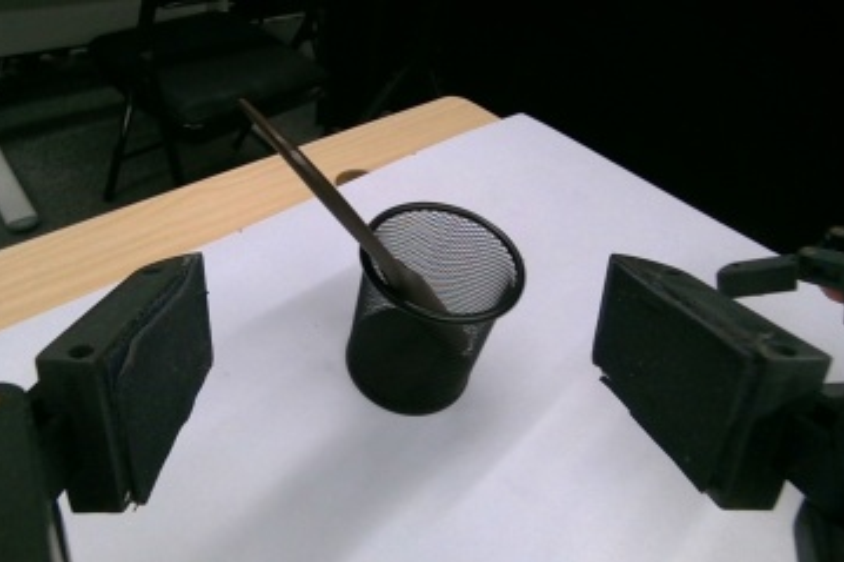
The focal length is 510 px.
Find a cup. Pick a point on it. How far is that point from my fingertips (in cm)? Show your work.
Where the fingertips would meet: pixel (416, 291), depth: about 11.2 cm
Cup: pixel (414, 346), depth: about 27.0 cm
Ahead = object depth - fingertip depth = 27.0 - 11.2 = 15.8 cm
Right of the fingertips: about 1.3 cm
Down from the fingertips: about 3.2 cm
Straight-line distance = sqrt(ahead^2 + right^2 + down^2) = sqrt(15.8^2 + 1.3^2 + 3.2^2) = 16.2 cm
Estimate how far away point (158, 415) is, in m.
0.082
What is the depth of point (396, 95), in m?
1.525
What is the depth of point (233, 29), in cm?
117.5
